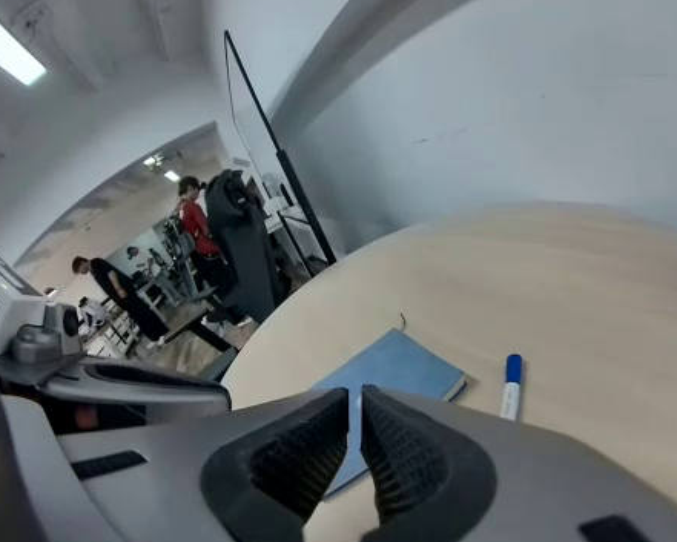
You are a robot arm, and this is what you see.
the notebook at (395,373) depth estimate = 0.296 m
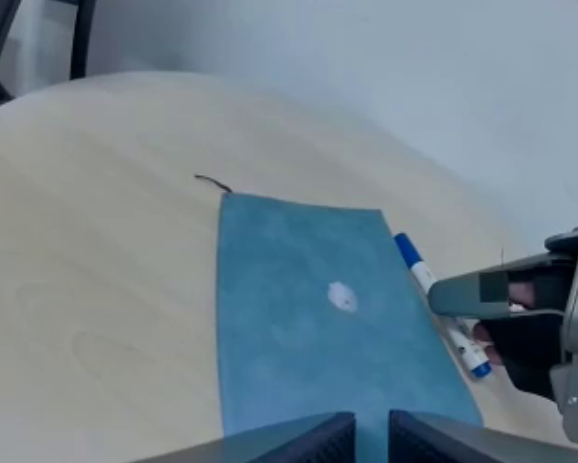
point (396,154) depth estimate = 0.603 m
